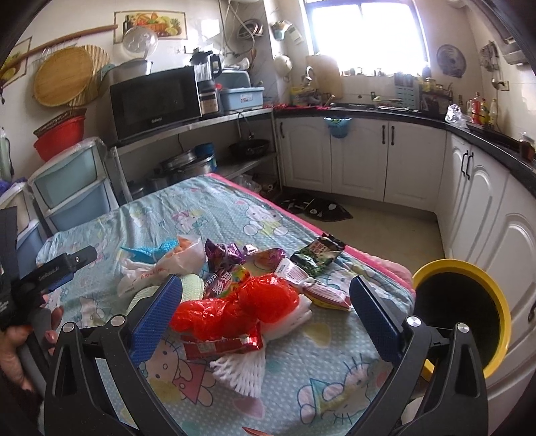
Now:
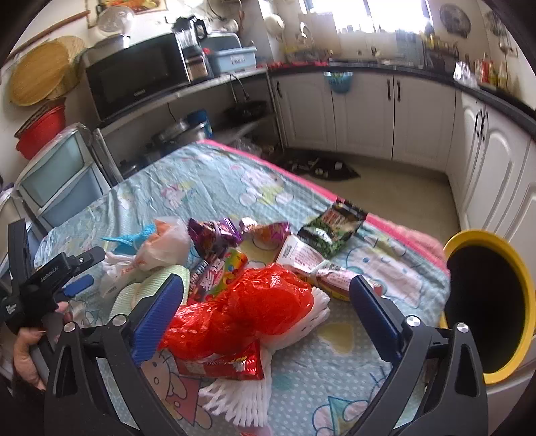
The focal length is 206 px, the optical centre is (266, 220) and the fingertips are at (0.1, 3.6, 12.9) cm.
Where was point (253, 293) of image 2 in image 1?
[258, 289]
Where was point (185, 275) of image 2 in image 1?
[199, 282]
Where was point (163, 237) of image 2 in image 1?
[187, 250]
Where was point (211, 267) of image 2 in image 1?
[221, 278]
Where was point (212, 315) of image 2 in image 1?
[226, 305]
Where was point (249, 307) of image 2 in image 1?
[254, 299]
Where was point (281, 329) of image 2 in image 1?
[276, 319]
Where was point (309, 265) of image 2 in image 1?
[297, 279]
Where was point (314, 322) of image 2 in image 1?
[300, 320]
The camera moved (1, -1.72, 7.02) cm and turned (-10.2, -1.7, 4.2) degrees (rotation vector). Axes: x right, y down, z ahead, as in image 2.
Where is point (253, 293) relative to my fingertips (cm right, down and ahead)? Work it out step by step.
In image 1: (258, 289)
Lens distortion: small
Without the rotation = (258, 289) rotated by (10.2, 1.7, -4.2) degrees = (268, 250)
Disparity in y = 250 - 293 = -43 px
Pixels from centre = 250 - 220 = 30 px
Depth = (focal length × move down - pixels from centre × move ahead) / disparity = (206 × (-1.72) - 30 × 7.02) / (-43) = (-354.32 - 210.6) / (-43) = -564.92 / (-43) = 13.1 cm
Right of the camera ≈ -0.8 cm
Down from the camera ≈ 4.9 cm
Offset = (right, down, depth) - fingertips = (-0.8, 4.9, 13.1) - (0.1, 3.6, 12.9) = (-0.9, 1.3, 0.2) cm
Would closing now pinch that exact spot? maybe
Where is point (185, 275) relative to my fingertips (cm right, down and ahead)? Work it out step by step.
In image 1: (199, 282)
Lens distortion: small
Without the rotation = (199, 282) rotated by (10.2, 1.7, -4.2) degrees = (211, 248)
Disparity in y = 248 - 275 = -27 px
Pixels from centre = 248 - 220 = 28 px
Depth = (focal length × move down - pixels from centre × move ahead) / disparity = (206 × (-1.72) - 28 × 7.02) / (-27) = (-354.32 - 196.56) / (-27) = -550.88 / (-27) = 20.4 cm
Right of the camera ≈ -8.7 cm
Down from the camera ≈ 5.9 cm
Offset = (right, down, depth) - fingertips = (-8.7, 5.9, 20.4) - (0.1, 3.6, 12.9) = (-8.8, 2.3, 7.5) cm
Would closing now pinch that exact spot? no
